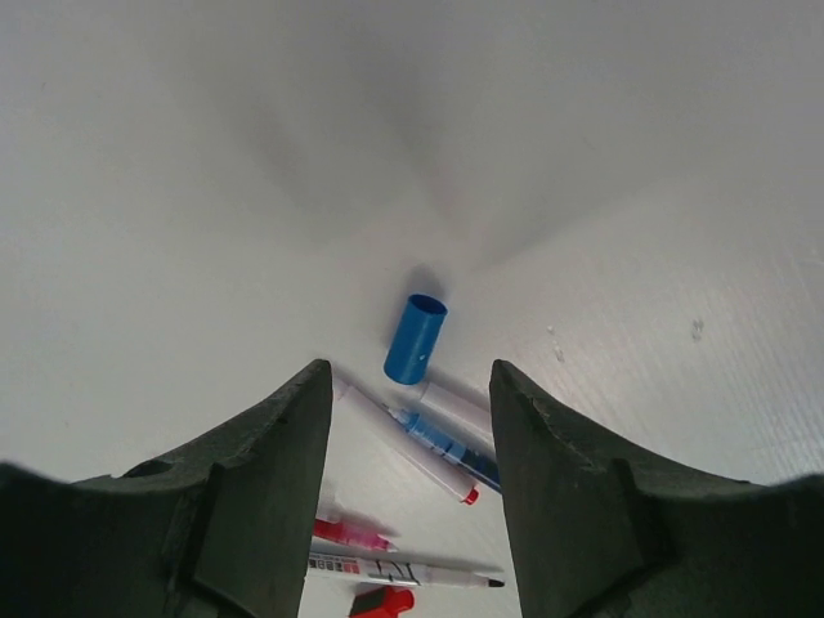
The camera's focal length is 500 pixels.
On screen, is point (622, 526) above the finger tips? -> No.
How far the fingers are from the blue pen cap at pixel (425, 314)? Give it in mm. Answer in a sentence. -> The gap is 29 mm.
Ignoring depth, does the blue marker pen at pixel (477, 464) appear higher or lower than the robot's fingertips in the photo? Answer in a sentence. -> In the photo, the blue marker pen at pixel (477, 464) appears lower than the robot's fingertips.
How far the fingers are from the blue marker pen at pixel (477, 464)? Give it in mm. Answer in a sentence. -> The gap is 75 mm.
